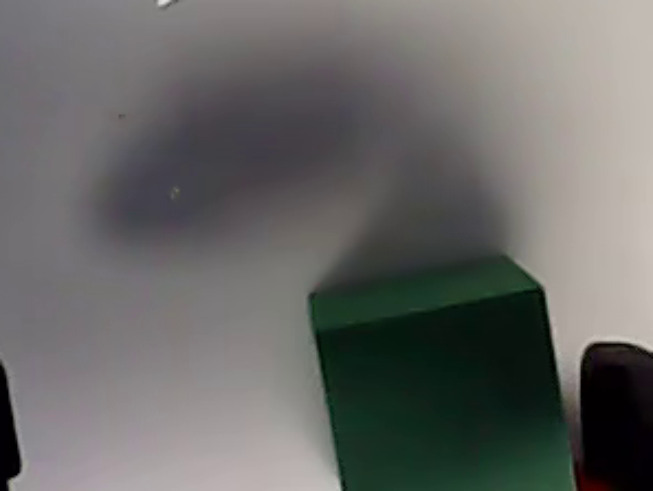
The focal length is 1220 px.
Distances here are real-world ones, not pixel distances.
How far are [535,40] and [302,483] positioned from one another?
4.9 centimetres

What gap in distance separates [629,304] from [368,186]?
2.9 centimetres

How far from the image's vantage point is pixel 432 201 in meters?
0.116

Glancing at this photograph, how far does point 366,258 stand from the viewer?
0.380ft

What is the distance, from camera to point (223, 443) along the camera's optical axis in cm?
11.7

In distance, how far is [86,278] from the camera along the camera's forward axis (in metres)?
0.113

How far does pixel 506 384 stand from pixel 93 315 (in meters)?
0.039

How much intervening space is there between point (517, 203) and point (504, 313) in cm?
1.7

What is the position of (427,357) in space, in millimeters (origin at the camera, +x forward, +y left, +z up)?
(104, -9, -10)

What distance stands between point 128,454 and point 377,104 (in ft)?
0.138

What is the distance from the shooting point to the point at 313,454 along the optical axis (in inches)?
4.63

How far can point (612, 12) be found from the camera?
116 mm

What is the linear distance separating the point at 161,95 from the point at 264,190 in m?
0.013

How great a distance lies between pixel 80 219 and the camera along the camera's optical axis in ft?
0.367

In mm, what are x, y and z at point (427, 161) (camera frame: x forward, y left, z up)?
(115, -10, 8)

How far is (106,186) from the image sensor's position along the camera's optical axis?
0.112 metres

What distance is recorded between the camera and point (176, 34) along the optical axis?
11.1cm

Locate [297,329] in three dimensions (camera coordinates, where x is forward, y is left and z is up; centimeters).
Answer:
(11.6, 0.3, -0.8)
